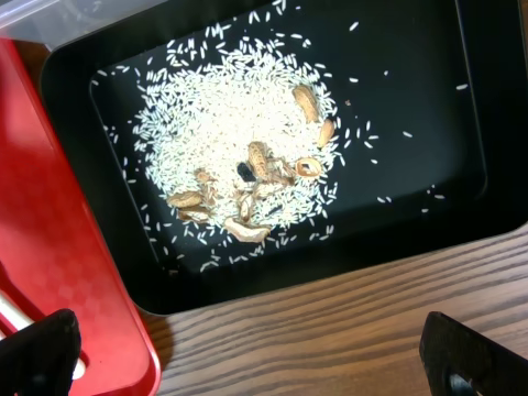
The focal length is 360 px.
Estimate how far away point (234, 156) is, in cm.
24.9
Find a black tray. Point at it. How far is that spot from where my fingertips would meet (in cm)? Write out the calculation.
Where the fingertips would meet: pixel (248, 328), depth ≈ 9.5 cm
Black tray: pixel (444, 44), depth ≈ 22.2 cm
Ahead = object depth − fingertip depth = 22.2 − 9.5 = 12.7 cm
Right of the fingertips ≈ 12.3 cm
Down from the fingertips ≈ -13.1 cm
Straight-line distance = √(ahead² + right² + down²) = √(12.7² + 12.3² + (-13.1)²) = 22.0 cm
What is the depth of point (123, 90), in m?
0.251
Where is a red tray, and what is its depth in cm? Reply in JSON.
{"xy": [9, 209], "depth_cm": 28.4}
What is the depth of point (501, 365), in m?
0.066
